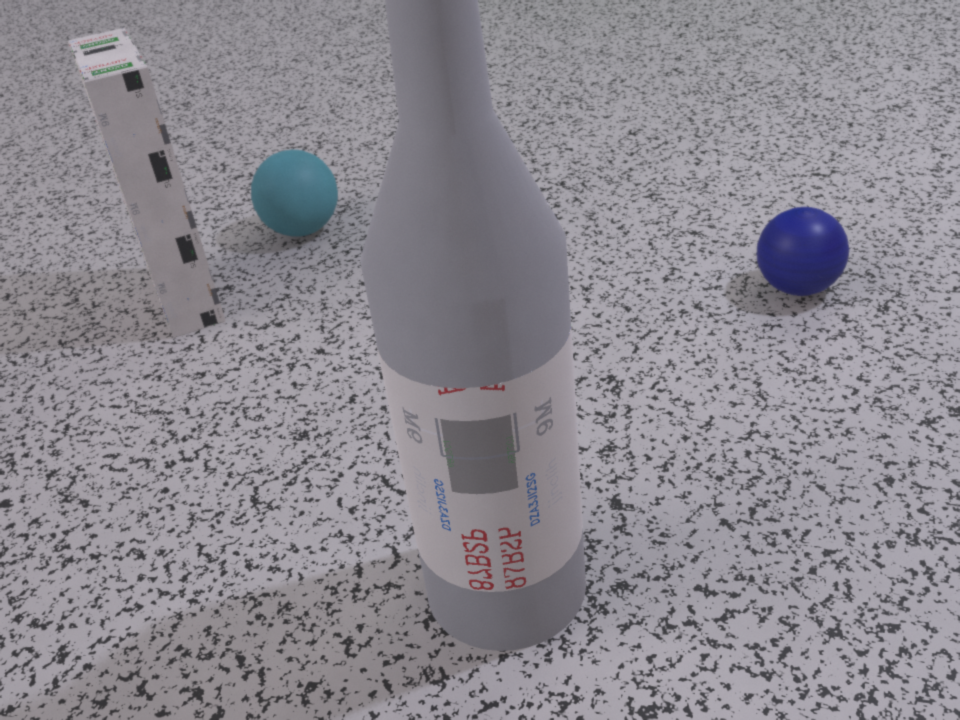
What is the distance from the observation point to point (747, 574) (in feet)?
1.51

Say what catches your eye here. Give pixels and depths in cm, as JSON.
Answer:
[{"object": "ball", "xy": [802, 251], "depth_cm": 60.4}]

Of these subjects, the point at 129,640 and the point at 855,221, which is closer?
the point at 129,640

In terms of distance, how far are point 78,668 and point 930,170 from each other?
2.228 feet

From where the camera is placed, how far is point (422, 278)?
33.2 cm

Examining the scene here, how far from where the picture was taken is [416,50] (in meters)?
0.30

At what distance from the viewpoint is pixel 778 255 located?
2.010 feet

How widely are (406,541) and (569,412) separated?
0.499ft

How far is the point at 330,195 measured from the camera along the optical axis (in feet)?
2.46

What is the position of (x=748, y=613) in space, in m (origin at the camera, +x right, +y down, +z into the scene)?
(0.121, 0.114, 0.444)

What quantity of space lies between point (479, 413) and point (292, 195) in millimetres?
423

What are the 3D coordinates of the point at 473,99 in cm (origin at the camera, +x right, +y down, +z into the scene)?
(-0.2, -8.4, 31.6)

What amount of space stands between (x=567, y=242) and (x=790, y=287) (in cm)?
17.4

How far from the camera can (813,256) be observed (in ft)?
1.98

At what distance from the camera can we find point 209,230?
0.80 m

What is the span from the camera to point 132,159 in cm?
60.4

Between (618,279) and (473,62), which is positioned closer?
(473,62)

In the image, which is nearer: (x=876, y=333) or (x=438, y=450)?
(x=438, y=450)
